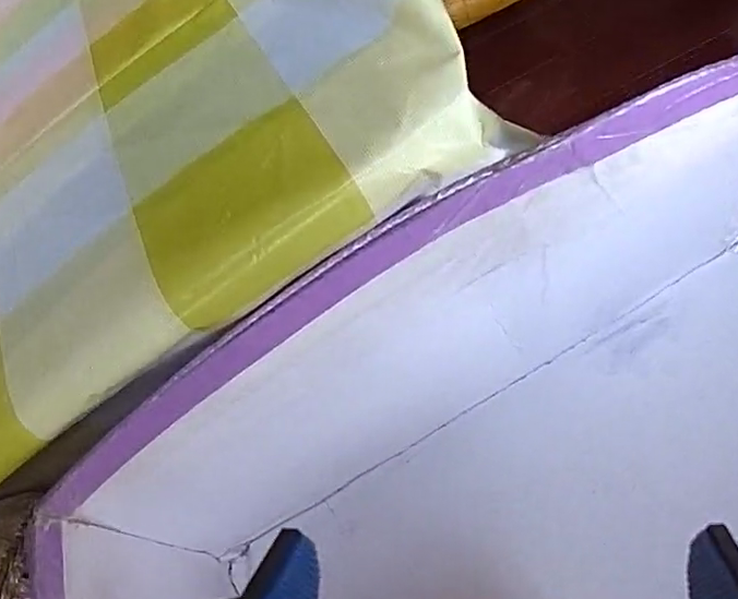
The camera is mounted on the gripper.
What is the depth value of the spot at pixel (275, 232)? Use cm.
About 16.9 centimetres from the camera.
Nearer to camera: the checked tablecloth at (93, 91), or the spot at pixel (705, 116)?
The spot at pixel (705, 116) is nearer.
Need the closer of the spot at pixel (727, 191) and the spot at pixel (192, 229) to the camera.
The closer one is the spot at pixel (192, 229).
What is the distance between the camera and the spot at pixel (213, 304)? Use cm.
Somewhere near 17.2 centimetres.
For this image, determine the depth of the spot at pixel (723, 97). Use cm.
The depth is 17.7 centimetres.
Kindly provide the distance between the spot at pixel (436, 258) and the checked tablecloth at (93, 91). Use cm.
Straight line: 14.5 centimetres.
